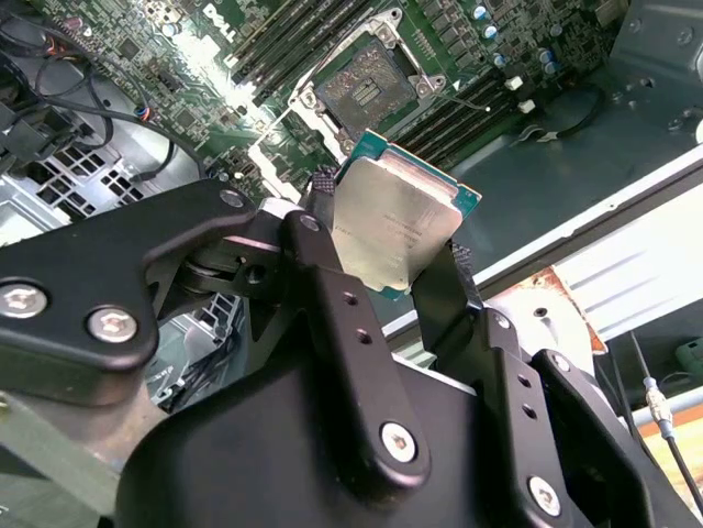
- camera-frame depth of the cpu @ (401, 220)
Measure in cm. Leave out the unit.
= 14.2
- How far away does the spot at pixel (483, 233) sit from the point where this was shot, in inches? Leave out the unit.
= 10.6
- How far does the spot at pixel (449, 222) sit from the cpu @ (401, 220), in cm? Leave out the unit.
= 1.6
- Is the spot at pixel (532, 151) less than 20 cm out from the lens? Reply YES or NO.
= NO.
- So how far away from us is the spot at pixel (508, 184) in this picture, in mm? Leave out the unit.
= 294
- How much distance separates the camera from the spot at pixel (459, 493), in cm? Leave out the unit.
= 6.8
